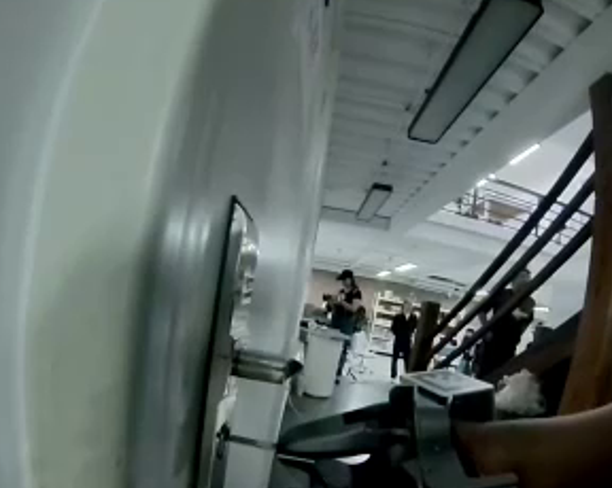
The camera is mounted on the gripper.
Report the depth value at the surface at <460, 149>.
I'd estimate 2.69 m.
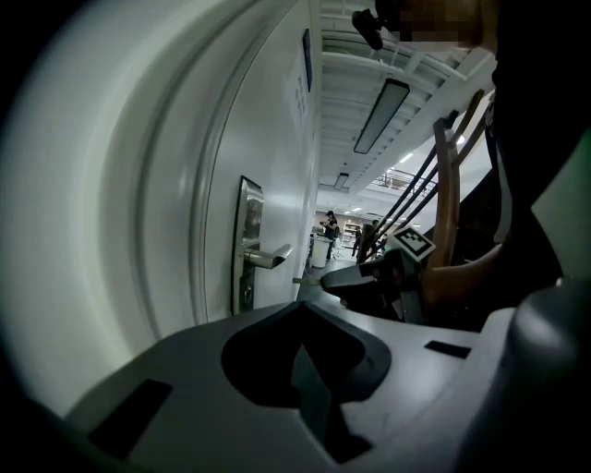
Report the depth value at the lock plate located at <248, 242>.
I'd estimate 0.23 m.
